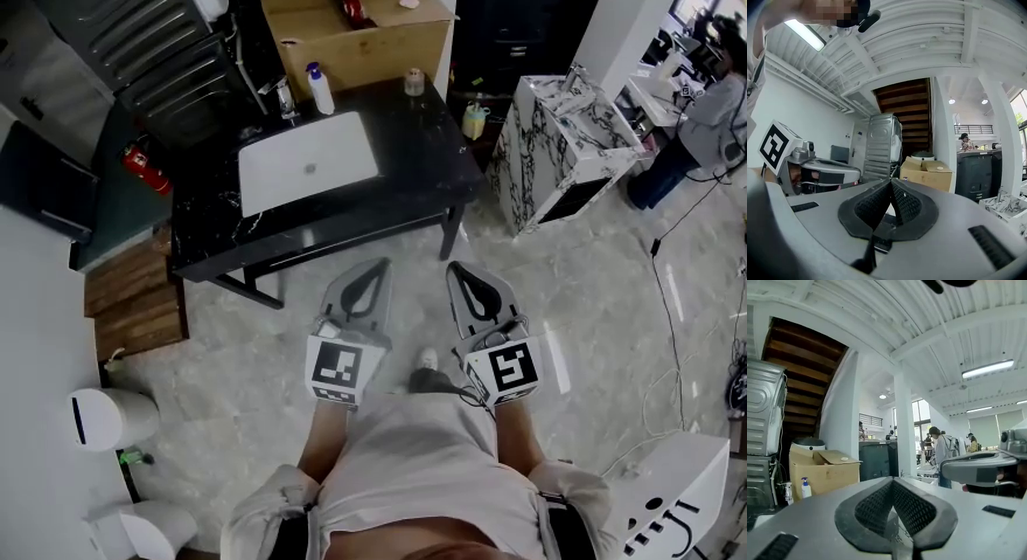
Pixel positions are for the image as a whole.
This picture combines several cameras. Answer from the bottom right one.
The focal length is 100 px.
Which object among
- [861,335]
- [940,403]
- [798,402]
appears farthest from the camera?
[940,403]

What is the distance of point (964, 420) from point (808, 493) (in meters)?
6.80

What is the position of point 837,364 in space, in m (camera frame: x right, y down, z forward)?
(-0.871, -0.993, 1.588)

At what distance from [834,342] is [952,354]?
7.221ft

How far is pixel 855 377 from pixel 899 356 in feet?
2.92

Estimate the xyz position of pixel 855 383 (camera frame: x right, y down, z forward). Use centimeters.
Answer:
(-41.9, -49.6, 129.2)

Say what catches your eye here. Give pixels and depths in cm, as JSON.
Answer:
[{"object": "bottle", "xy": [804, 488], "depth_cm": 45.6}]

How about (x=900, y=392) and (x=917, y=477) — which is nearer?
(x=917, y=477)

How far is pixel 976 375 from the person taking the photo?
5.191ft

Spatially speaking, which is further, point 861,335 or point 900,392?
point 900,392

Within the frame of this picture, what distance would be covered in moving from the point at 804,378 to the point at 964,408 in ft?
18.09

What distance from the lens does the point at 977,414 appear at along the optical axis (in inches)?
179.39

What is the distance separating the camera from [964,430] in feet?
15.97

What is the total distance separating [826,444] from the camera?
1777mm

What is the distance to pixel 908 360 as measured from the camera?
1.94 meters

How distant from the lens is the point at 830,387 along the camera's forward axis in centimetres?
216.3

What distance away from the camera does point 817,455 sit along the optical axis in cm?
102.0

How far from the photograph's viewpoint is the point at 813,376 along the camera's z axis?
148.6 cm
